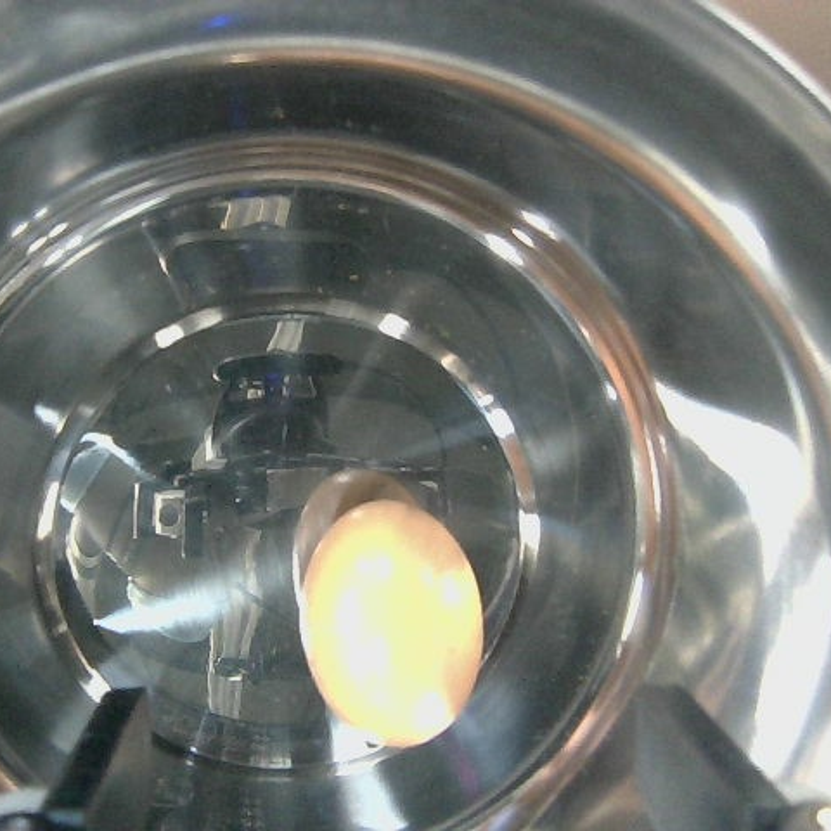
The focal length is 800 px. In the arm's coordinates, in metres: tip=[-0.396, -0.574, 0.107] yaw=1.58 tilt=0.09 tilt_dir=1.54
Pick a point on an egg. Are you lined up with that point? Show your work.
Egg: pixel (388, 615)
Going straight down, the gripper lands at: (386, 700)
Gap right in the image ≈ 0.001 m
Gap up in the image ≈ 0.017 m
Image right, in the arm's axes = (cos(yaw), sin(yaw)) = (cos(1.58), sin(1.58)) = (-0.009, 1.000)
Image up, in the arm's axes = (-sin(yaw), cos(yaw)) = (-1.000, -0.009)
Move = gap right × image right + gap up × image up = 0.001 × (-0.009, 1.000) + 0.017 × (-1.000, -0.009) = (-0.017, 0.001) m
Goal = tip + move = (-0.396, -0.574) + (-0.017, 0.001) = (-0.413, -0.573) m
Length of the move = √((-0.017)² + 0.001²) = 0.017 m
Lined up (within 0.02 m)? 0.017 < 0.02, so yes
